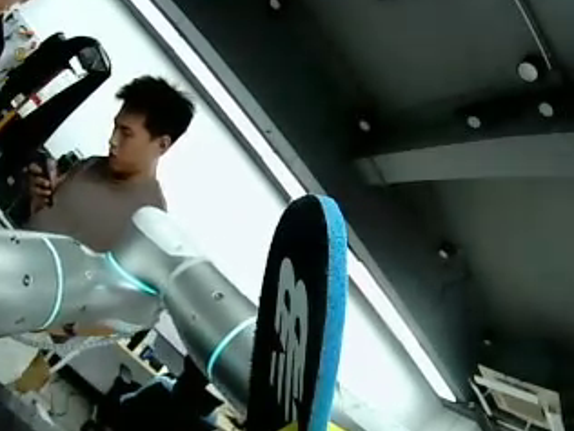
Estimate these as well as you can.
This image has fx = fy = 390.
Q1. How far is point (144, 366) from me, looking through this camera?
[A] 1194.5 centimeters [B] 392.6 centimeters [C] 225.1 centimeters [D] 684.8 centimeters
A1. C

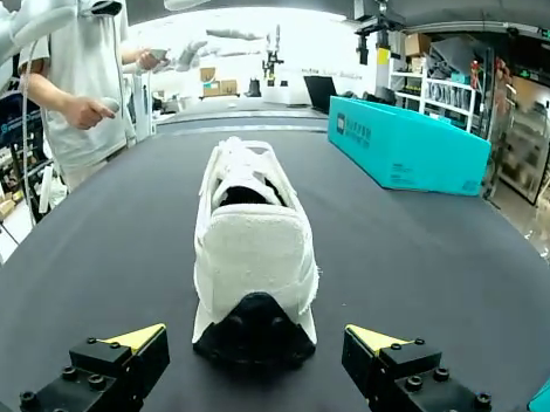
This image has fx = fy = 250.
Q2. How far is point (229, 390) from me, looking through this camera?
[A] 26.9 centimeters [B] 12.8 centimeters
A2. B

